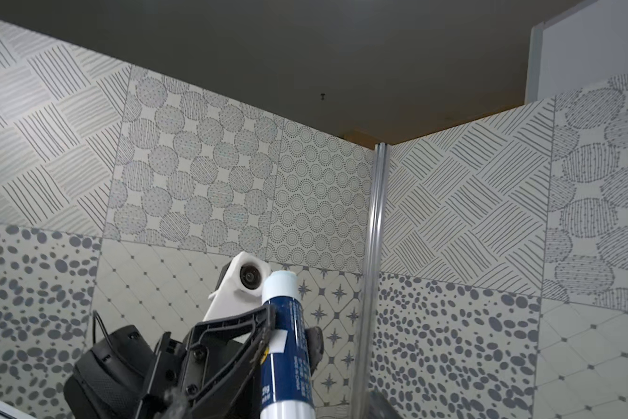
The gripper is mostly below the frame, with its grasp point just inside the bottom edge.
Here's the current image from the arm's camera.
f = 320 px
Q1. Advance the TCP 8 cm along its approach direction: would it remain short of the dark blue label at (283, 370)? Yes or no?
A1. No.

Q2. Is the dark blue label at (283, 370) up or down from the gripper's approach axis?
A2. Down.

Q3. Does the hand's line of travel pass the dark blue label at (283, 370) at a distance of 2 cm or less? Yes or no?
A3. No.

